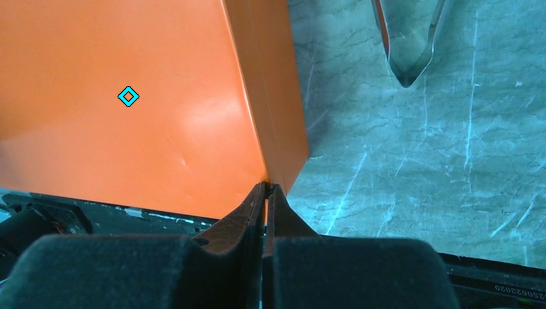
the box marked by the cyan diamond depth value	16.7 cm.
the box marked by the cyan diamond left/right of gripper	Left.
